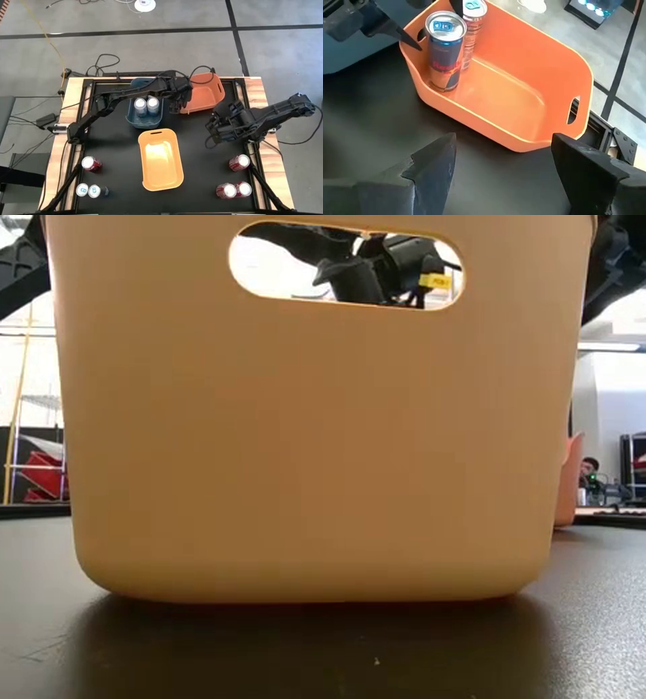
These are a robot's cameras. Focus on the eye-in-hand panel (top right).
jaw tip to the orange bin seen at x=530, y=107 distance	306 mm.
